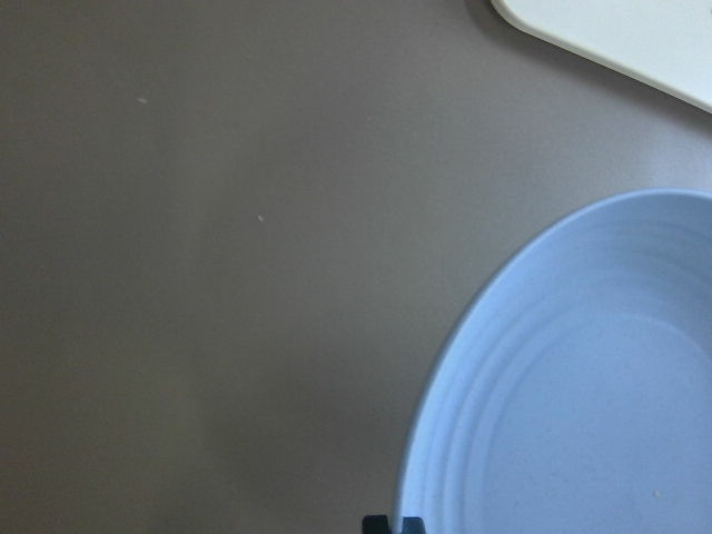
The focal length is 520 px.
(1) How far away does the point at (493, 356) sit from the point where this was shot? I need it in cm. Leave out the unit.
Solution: 17.5
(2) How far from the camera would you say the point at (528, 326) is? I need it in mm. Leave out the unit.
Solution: 180
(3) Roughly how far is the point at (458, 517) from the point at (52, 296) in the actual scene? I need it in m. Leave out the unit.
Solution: 0.181
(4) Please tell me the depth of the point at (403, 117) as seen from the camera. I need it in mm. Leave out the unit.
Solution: 277
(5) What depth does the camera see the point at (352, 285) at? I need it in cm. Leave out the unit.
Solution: 26.3
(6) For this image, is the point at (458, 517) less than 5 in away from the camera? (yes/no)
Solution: no
